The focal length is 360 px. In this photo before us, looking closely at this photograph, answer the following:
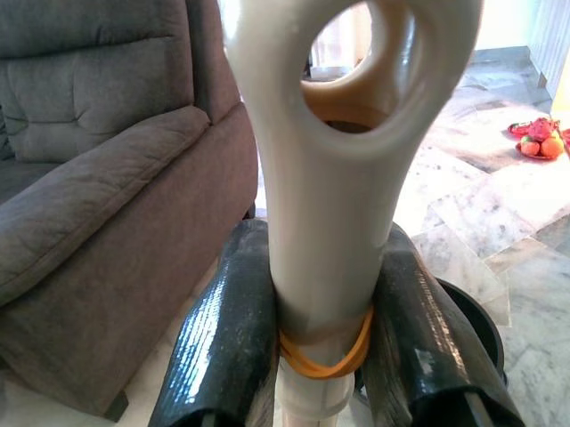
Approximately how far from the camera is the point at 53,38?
0.97m

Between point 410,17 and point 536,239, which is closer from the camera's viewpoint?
point 410,17

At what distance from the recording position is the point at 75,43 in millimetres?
952

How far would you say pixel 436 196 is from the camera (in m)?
1.37

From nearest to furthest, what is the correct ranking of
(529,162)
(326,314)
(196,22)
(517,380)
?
(326,314), (517,380), (196,22), (529,162)

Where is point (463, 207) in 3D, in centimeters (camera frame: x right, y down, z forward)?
(62.1, -1.4, 128.3)

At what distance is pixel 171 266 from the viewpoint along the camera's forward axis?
2.977 ft

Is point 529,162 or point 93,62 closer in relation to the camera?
point 93,62

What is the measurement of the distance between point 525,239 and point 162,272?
3.485ft

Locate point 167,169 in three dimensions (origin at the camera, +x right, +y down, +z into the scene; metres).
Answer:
(-0.290, -0.102, 0.873)

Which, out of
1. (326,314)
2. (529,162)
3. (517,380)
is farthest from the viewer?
(529,162)

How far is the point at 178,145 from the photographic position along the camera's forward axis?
890 millimetres

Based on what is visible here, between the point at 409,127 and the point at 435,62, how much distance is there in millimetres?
14

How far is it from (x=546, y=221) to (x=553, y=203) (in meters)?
0.11

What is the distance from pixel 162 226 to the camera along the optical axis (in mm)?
862

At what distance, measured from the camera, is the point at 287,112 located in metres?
0.07

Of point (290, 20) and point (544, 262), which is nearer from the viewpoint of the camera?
point (290, 20)

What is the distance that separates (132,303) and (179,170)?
0.33 meters

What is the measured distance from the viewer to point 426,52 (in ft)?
0.23

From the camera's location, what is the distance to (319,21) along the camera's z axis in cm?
6.9

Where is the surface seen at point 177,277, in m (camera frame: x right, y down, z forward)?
(-0.287, 0.172, 0.939)

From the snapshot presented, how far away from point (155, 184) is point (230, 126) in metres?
0.34

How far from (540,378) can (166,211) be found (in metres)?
0.93
